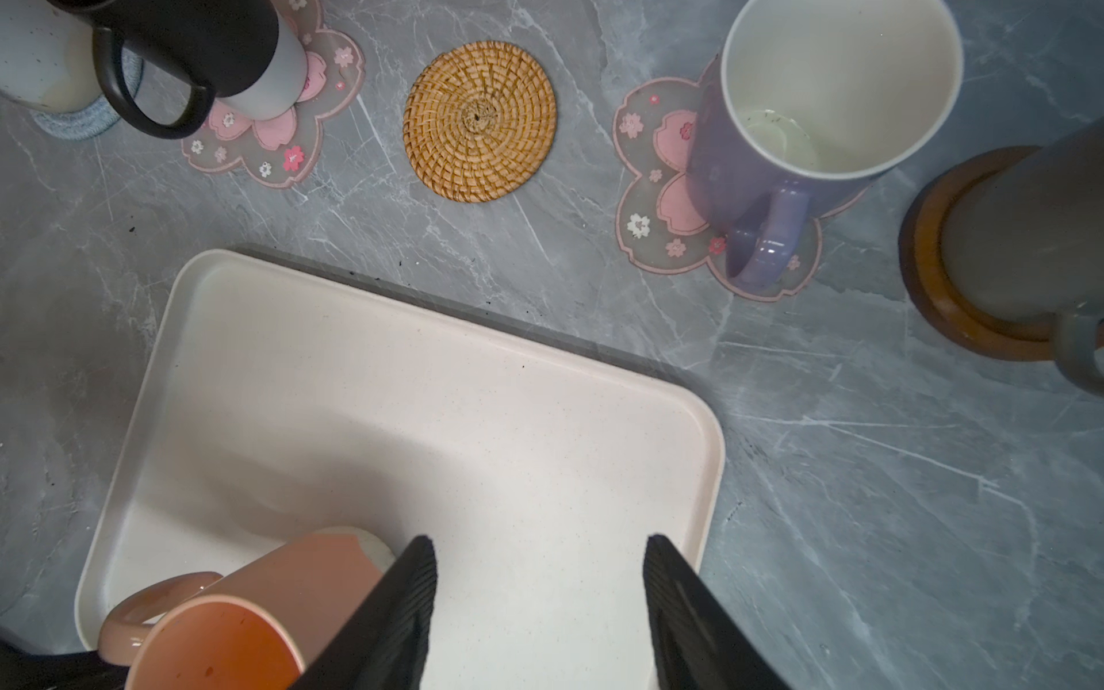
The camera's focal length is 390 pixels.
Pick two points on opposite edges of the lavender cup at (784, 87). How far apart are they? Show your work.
Physical size ≈ 8.0 cm
Edge pixels: (730, 29), (872, 182)
Size in pixels = sqrt((872 - 730)^2 + (182 - 29)^2) = 209 px
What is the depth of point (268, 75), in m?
0.259
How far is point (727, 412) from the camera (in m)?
0.228
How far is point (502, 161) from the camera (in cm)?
25.7
